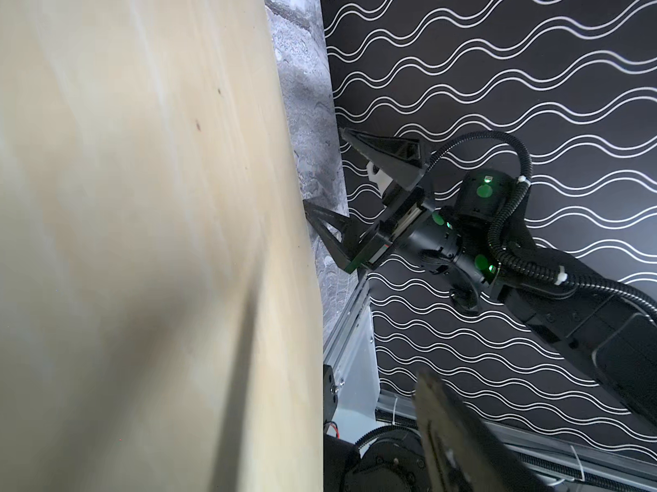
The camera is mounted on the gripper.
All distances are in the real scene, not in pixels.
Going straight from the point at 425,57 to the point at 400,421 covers 0.631m.
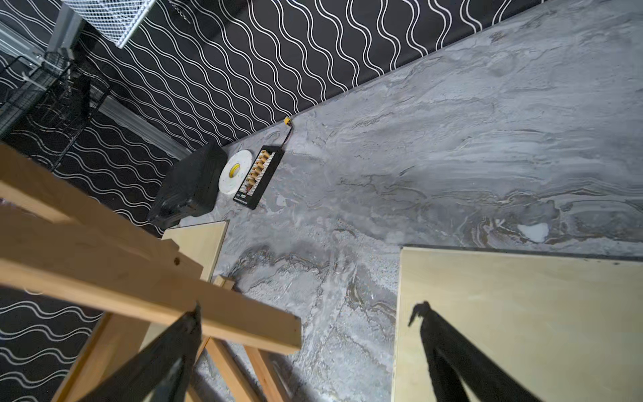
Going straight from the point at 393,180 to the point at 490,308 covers 0.176m.
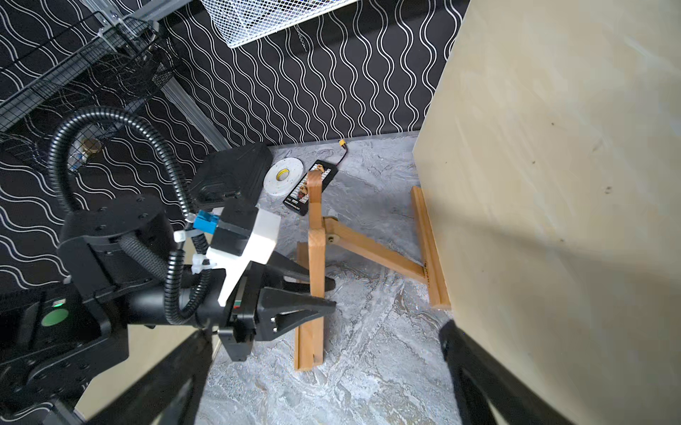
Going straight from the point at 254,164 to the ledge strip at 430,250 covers 0.500m.
